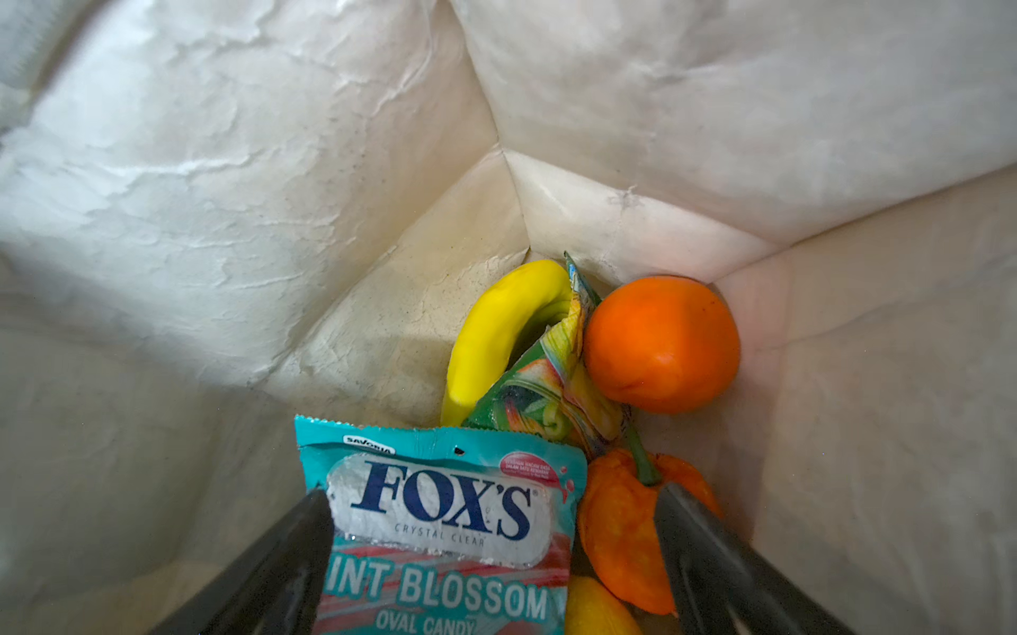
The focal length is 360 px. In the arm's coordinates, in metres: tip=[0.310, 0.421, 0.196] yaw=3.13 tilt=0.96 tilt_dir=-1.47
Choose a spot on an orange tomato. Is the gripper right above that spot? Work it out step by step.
Orange tomato: at (662, 347)
Where the gripper would land: (516, 503)
Error right in the image ≈ 0.076 m
Error up in the image ≈ 0.064 m
Image right, in the arm's axes = (cos(yaw), sin(yaw)) = (cos(3.13), sin(3.13)) = (-1.000, 0.012)
Image up, in the arm's axes = (-sin(yaw), cos(yaw)) = (-0.012, -1.000)
Move = error right × image right + error up × image up = 0.076 × (-1.000, 0.012) + 0.064 × (-0.012, -1.000) = (-0.077, -0.063) m
Target = tip + move = (0.310, 0.421) + (-0.077, -0.063) = (0.233, 0.358) m
Length of the move = √((-0.077)² + (-0.063)²) = 0.099 m
Lined up (within 0.02 m)? 0.099 ≥ 0.02, so no
